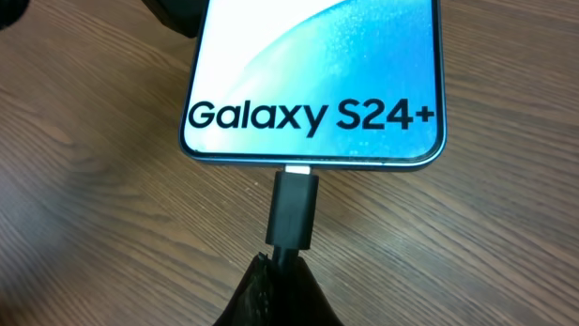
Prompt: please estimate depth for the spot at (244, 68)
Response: approx. 9.2 cm

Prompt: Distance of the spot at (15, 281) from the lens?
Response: approx. 34.1 cm

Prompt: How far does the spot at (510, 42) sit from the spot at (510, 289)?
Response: approx. 23.7 cm

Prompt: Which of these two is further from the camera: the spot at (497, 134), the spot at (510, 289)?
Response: the spot at (497, 134)

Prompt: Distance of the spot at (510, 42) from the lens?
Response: approx. 30.7 cm

